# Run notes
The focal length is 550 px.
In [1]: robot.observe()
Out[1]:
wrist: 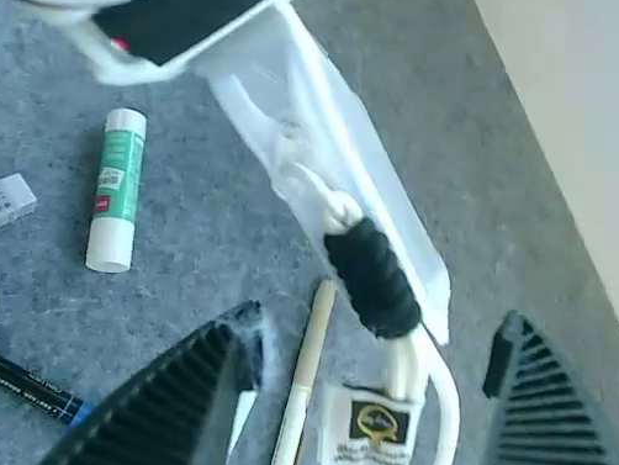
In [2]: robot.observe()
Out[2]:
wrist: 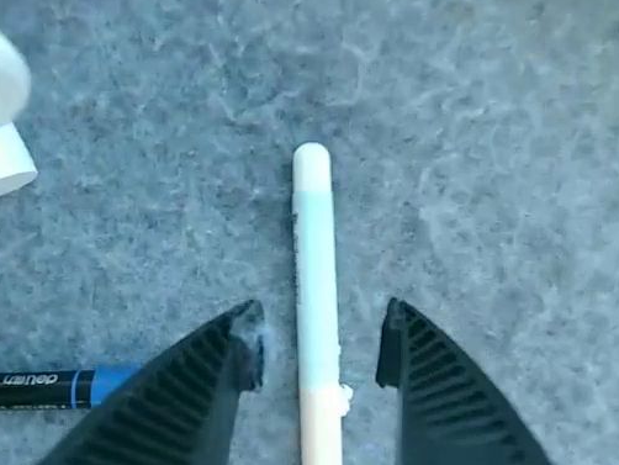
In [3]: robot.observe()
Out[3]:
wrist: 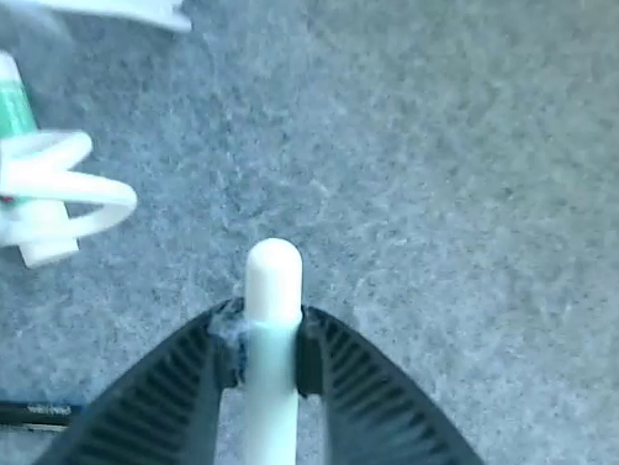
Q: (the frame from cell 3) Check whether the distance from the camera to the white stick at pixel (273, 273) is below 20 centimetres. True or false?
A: true
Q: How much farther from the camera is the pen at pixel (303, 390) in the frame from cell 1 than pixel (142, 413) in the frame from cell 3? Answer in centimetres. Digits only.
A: 20.2
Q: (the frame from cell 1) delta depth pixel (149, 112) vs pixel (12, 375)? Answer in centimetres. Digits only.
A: 7.3
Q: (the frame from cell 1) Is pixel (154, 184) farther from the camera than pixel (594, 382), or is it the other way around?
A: pixel (594, 382)
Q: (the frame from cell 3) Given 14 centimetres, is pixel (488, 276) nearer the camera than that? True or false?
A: false
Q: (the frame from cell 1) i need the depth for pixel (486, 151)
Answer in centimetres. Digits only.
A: 43.5
